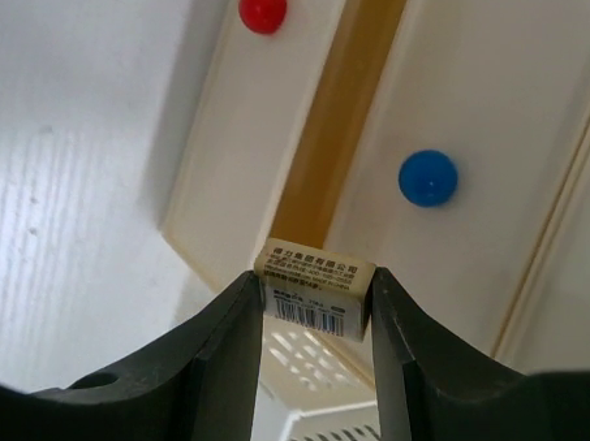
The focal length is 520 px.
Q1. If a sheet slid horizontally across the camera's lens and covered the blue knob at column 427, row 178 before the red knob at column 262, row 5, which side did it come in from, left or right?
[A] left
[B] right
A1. B

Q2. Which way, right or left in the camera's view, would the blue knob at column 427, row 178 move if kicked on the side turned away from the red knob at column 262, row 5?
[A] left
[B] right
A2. A

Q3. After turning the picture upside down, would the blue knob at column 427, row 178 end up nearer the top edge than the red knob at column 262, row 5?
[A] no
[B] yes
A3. B

